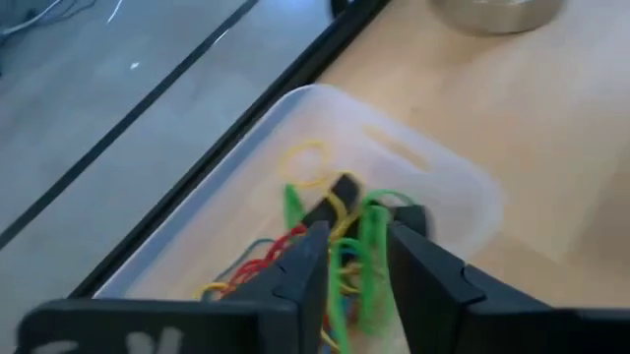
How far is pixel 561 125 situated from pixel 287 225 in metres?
0.22

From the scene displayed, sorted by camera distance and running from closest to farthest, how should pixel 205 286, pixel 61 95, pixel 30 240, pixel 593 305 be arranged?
pixel 593 305, pixel 205 286, pixel 30 240, pixel 61 95

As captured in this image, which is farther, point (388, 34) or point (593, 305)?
point (388, 34)

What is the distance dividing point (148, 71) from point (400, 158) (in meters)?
1.45

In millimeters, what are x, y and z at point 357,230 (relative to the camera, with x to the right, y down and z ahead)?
(26, 32, 208)

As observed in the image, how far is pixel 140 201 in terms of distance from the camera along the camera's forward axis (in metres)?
1.05

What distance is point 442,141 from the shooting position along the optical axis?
252mm

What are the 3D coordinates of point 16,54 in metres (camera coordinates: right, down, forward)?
(-1.549, -0.650, 1.625)

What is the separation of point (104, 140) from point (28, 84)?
0.70 m

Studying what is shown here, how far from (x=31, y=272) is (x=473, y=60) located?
135.4 centimetres

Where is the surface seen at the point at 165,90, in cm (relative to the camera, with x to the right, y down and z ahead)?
(-60.6, -35.9, 126.3)

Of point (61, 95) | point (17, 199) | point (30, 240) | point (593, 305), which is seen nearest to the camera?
point (593, 305)

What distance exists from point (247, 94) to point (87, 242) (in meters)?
0.73

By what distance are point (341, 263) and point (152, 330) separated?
0.562 feet

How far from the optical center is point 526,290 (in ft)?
0.65

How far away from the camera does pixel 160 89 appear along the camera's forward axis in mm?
1267

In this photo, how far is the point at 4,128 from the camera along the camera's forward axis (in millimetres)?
1400

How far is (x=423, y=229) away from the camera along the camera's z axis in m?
0.20

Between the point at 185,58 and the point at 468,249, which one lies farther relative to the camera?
the point at 185,58

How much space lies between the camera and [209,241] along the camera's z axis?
252 millimetres

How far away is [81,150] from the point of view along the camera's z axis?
4.098 ft

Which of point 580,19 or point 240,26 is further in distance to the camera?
point 240,26

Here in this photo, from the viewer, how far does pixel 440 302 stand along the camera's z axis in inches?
2.58
